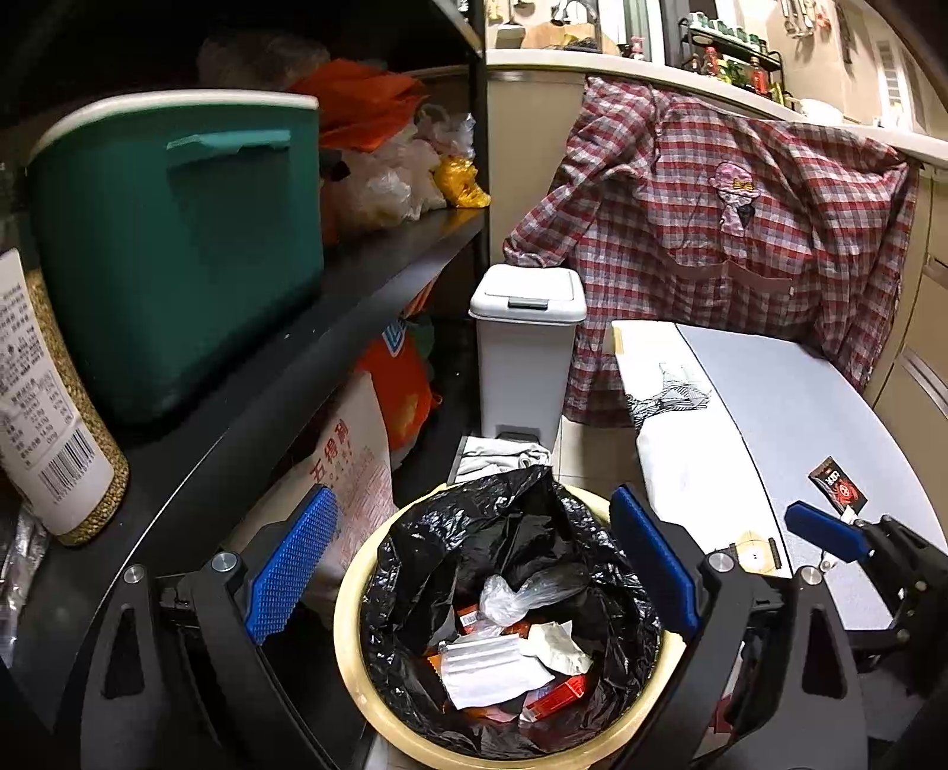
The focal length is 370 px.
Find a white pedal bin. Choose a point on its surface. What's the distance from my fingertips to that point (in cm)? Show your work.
Where the fingertips would meet: at (474, 480), depth ≈ 13.1 cm
White pedal bin: at (528, 311), depth ≈ 55.2 cm
Ahead = object depth - fingertip depth = 55.2 - 13.1 = 42.1 cm
Right of the fingertips ≈ 8.2 cm
Down from the fingertips ≈ -15.0 cm
Distance = √(ahead² + right² + down²) = √(42.1² + 8.2² + (-15.0)²) = 45.4 cm
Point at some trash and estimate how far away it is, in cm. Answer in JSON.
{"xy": [551, 642], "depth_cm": 33.9}
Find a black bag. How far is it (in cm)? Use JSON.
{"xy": [515, 525], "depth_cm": 33.2}
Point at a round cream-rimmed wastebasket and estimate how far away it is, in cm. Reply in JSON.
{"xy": [356, 680], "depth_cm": 18.2}
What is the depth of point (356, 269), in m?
0.326
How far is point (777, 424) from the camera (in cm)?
34.7
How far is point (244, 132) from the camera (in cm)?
12.7
